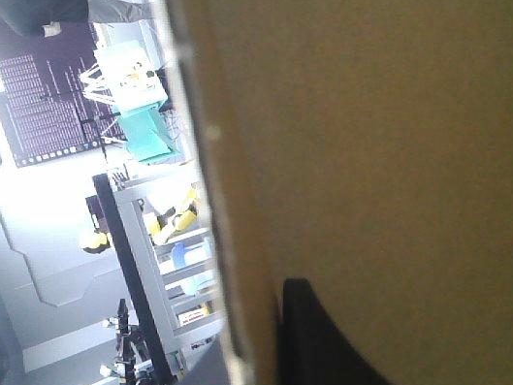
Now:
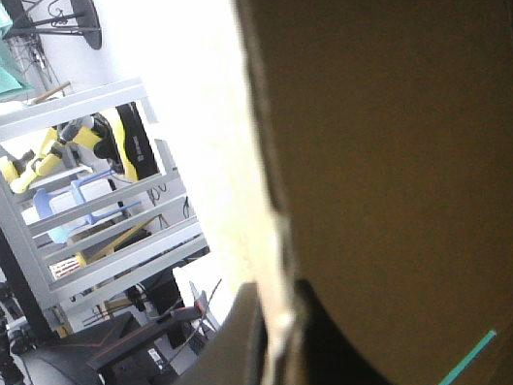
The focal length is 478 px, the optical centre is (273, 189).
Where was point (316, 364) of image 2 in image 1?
on the gripper
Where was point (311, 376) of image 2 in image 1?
on the gripper
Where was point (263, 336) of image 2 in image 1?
on the gripper
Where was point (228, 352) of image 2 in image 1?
on the gripper
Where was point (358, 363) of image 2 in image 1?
on the gripper
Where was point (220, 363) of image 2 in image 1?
on the gripper
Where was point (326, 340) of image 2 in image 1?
on the gripper
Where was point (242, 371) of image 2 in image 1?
on the gripper
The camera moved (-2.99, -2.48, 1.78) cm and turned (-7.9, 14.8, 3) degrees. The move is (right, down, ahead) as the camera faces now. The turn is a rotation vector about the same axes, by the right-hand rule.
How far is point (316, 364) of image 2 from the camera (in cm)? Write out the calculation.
In image 1: it moves with the camera, so can't triangulate
Depth ≈ 7.9 cm
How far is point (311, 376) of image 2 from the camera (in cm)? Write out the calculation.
In image 1: it moves with the camera, so can't triangulate
Depth ≈ 7.6 cm
